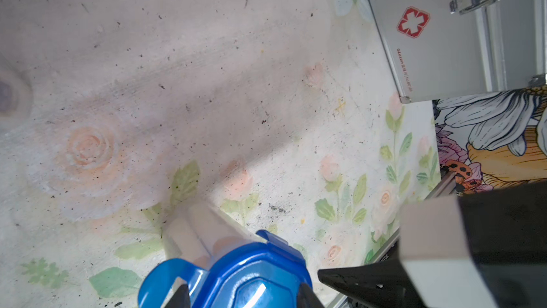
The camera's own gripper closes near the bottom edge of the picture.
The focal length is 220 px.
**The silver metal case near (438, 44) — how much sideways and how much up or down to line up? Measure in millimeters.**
To face the silver metal case near (438, 44) head-on, the hand should translate 273 mm right and 104 mm up.

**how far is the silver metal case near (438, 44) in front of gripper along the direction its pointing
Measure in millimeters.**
Depth-wise, along the approach, the silver metal case near (438, 44) lies in front of the fingers by 289 mm.

